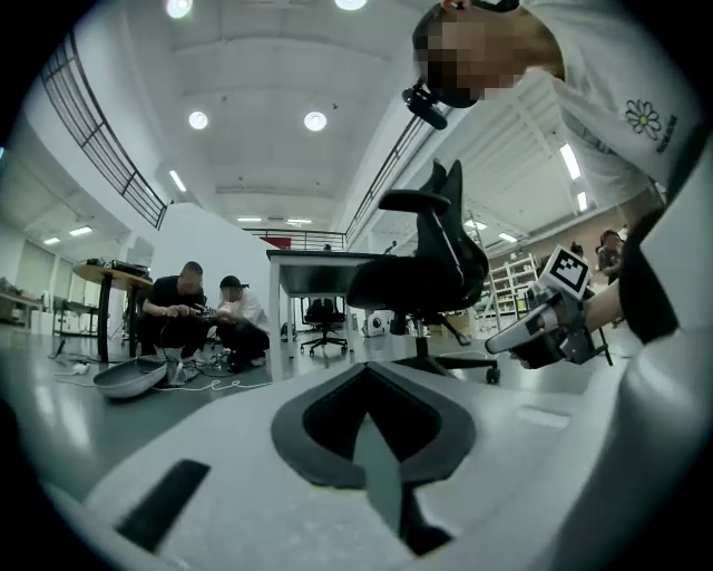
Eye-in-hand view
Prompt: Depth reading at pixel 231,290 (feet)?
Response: 4.2

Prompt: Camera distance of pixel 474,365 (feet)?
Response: 2.0

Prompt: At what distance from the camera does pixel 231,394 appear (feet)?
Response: 2.1

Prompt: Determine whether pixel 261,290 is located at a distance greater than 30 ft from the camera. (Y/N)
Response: N

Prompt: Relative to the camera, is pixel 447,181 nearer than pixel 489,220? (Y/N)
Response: Y

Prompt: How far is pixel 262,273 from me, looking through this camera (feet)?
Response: 11.7

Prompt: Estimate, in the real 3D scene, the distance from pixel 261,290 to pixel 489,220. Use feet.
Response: 19.2

